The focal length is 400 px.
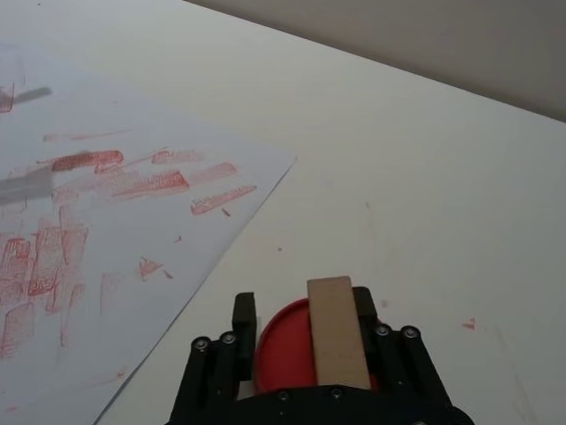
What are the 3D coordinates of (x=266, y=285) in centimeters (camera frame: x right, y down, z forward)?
(-0.8, 3.8, 21.0)

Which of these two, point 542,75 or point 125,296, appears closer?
point 125,296

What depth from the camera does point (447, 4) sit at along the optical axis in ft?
0.962

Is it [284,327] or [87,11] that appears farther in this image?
[87,11]

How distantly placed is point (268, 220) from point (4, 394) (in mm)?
148

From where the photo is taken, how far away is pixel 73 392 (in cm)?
17.7

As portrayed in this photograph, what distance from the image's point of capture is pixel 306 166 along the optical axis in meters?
0.261

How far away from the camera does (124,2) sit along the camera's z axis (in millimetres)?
378

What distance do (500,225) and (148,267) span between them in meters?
0.207

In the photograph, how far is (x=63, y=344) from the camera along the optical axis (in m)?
0.189

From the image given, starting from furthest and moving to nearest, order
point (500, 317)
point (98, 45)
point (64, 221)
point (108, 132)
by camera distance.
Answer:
point (98, 45), point (108, 132), point (64, 221), point (500, 317)

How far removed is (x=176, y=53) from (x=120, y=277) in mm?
206

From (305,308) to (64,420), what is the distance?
112mm

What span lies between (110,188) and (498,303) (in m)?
0.234

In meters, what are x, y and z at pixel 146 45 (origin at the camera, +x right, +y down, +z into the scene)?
(-0.116, -0.143, 0.336)

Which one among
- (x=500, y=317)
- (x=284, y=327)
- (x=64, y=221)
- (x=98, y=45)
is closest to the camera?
(x=284, y=327)

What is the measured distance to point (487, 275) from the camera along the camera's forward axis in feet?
0.713

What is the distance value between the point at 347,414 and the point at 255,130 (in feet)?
0.694

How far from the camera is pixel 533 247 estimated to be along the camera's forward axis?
0.745ft

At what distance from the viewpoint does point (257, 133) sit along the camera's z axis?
0.277m

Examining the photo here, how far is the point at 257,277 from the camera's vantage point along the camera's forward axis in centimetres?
21.3

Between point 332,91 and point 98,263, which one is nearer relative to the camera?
point 98,263

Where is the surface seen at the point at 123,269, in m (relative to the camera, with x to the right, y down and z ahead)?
(-0.085, 0.030, 0.214)
